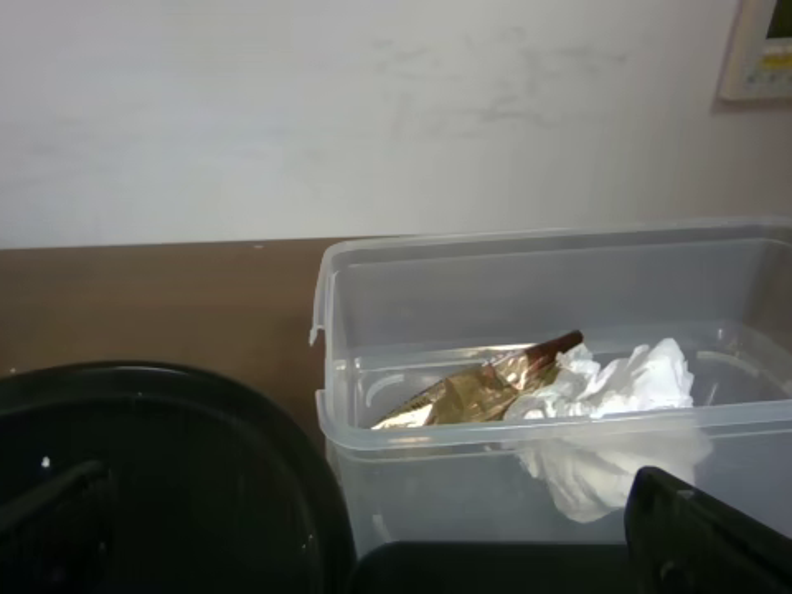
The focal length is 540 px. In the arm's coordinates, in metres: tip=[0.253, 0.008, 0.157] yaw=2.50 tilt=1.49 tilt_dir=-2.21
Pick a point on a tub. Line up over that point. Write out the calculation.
Tub: pixel (589, 431)
Where the gripper would land: below the picture
Offset right in the picture ≈ 0.079 m
Offset up in the picture ≈ 0.084 m
Picture right, in the arm's axes = (cos(yaw), sin(yaw)) = (cos(2.50), sin(2.50)) = (-0.801, 0.598)
Picture up, in the arm's axes = (-sin(yaw), cos(yaw)) = (-0.598, -0.801)
Move = offset right * picture right + offset up * picture up = 0.079 * (-0.801, 0.598) + 0.084 * (-0.598, -0.801) = (-0.114, -0.020) m
Goal = tip + move = (0.253, 0.008) + (-0.114, -0.020) = (0.139, -0.012) m
Distance to move = sqrt((-0.114)^2 + (-0.020)^2) = 0.116 m
Already lined up (within 0.02 m)? 0.116 >= 0.02, so no
